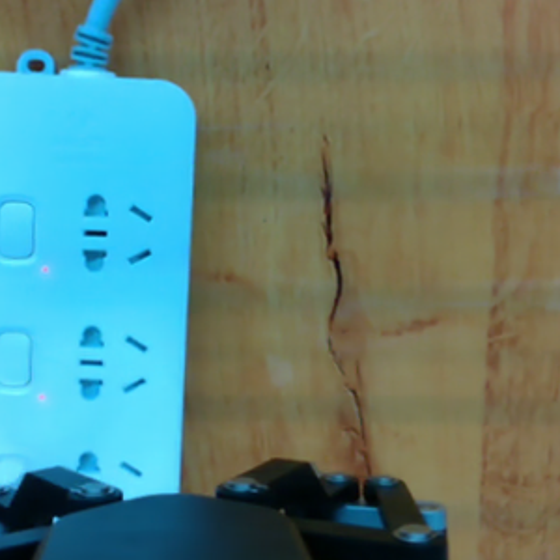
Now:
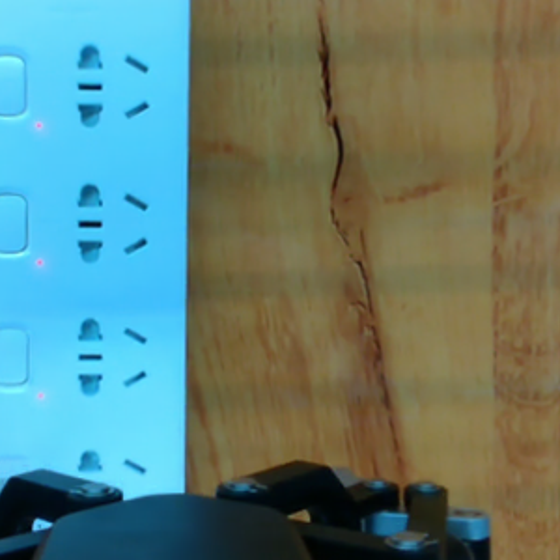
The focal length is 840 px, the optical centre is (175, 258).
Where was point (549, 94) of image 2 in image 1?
[548, 237]
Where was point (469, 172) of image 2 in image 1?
[465, 309]
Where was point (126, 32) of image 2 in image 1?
[131, 183]
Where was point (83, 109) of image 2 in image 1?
[87, 254]
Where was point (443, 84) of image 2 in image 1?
[443, 224]
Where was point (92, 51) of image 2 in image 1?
[98, 199]
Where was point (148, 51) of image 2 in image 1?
[152, 201]
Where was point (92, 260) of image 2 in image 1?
[92, 395]
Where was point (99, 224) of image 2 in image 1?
[101, 360]
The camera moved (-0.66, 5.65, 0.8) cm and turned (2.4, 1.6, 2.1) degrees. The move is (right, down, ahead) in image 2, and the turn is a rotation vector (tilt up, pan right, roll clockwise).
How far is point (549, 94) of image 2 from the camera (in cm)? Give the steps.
Match in image 1: (548, 237)
Lens distortion: small
Corrected for the turn = (548, 237) rotated by (-2.4, -1.6, -2.1) degrees = (520, 259)
Disparity in y = 259 - 94 = 165 px
Pixels from centre = 259 - 258 = 1 px
Depth = (focal length · move down - pixels from centre · move ahead) / disparity = (840 · 5.65 - 1 · 0.8) / 165 = (4746 - 0.8) / 165 = 4745.2 / 165 = 28.8 cm
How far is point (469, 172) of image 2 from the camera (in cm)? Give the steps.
Match in image 1: (465, 309)
Lens distortion: small
Corrected for the turn = (465, 309) rotated by (-2.4, -1.6, -2.1) degrees = (442, 334)
Disparity in y = 334 - 172 = 162 px
Pixels from centre = 334 - 258 = 76 px
Depth = (focal length · move down - pixels from centre · move ahead) / disparity = (840 · 5.65 - 76 · 0.8) / 162 = (4746 - 60.8) / 162 = 4685.2 / 162 = 28.9 cm
